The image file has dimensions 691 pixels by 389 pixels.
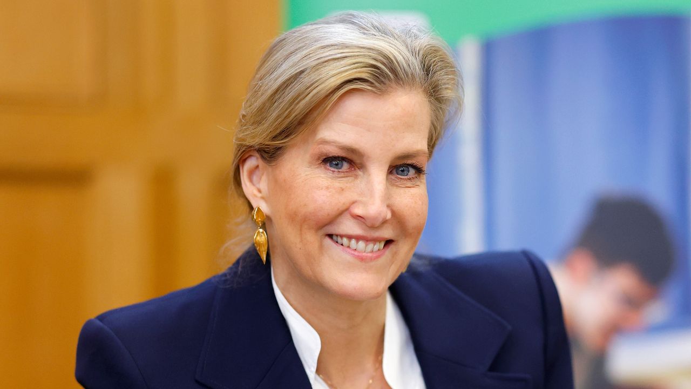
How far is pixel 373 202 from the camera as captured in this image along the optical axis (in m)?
2.73

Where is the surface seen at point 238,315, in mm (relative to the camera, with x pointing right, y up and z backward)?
(-226, -256, -3148)

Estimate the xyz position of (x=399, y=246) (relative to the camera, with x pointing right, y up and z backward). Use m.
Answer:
(0.11, -0.10, -2.95)

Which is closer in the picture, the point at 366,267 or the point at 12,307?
the point at 366,267

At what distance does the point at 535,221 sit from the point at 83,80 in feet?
5.02

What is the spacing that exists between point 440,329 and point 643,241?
1518mm

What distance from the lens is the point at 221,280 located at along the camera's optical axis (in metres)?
3.30

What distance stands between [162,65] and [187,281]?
2.14ft

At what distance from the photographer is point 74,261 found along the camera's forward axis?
4.29 metres

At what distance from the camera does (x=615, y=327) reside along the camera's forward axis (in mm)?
4812

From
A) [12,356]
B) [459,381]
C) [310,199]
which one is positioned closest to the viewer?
[310,199]

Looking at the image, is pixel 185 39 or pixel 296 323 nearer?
pixel 296 323

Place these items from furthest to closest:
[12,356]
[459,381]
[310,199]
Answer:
[12,356]
[459,381]
[310,199]

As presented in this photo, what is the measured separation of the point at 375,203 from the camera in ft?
8.94

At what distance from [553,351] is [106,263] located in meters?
1.41

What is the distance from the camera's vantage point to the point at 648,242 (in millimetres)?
4773

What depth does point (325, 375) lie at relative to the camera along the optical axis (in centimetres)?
319

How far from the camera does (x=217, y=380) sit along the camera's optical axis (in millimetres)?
2953

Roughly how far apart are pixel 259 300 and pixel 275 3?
163cm

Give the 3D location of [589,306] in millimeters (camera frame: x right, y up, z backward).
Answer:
(792, -361, -4824)

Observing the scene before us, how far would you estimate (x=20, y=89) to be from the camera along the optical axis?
421 centimetres

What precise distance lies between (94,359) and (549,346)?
1.16 meters

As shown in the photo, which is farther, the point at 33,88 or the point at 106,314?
the point at 33,88
